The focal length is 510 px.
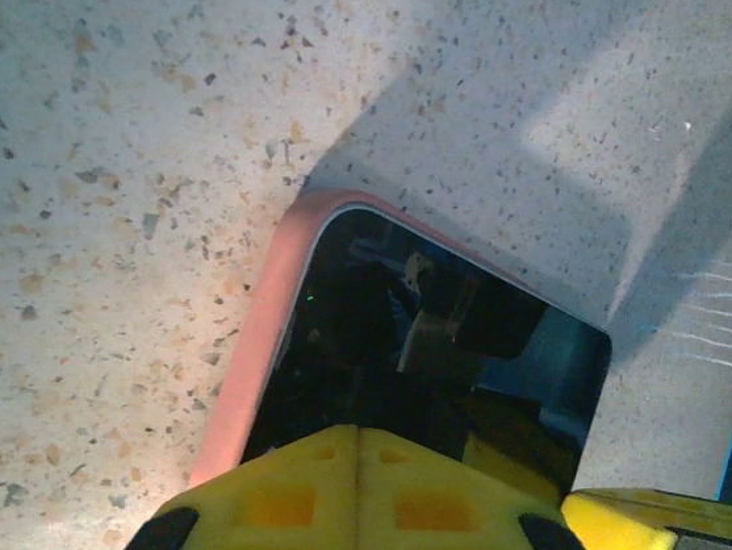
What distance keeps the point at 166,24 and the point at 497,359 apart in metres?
0.113

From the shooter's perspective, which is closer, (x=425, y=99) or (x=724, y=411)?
(x=425, y=99)

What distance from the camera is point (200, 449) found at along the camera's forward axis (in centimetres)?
9.9

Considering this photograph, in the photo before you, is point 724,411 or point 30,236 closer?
point 30,236

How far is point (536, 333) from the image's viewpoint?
0.152 m

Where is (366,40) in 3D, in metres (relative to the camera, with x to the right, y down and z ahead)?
(0.000, -0.051, 0.109)

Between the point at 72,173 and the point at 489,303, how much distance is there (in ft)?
0.329

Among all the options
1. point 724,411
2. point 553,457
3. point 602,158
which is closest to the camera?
point 553,457

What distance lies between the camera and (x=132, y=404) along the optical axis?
3.48 inches

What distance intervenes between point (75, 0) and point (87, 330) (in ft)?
0.163

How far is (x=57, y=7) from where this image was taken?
70 millimetres

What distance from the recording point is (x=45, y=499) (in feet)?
0.267

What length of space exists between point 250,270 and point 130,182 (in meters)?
0.028

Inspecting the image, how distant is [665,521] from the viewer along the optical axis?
0.529ft

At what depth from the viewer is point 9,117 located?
69 mm

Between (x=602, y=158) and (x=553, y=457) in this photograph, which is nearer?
(x=553, y=457)

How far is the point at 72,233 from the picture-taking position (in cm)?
7.7

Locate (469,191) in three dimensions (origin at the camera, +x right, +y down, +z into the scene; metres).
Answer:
(0.029, -0.023, 0.144)

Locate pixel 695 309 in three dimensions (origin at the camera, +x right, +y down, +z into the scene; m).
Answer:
(0.211, 0.022, 0.331)

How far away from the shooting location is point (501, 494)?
0.221 ft

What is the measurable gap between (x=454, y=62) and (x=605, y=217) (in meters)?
0.114

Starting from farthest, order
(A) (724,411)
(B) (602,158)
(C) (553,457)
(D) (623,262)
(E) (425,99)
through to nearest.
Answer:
(A) (724,411)
(D) (623,262)
(B) (602,158)
(C) (553,457)
(E) (425,99)

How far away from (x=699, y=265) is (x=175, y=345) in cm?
33.2
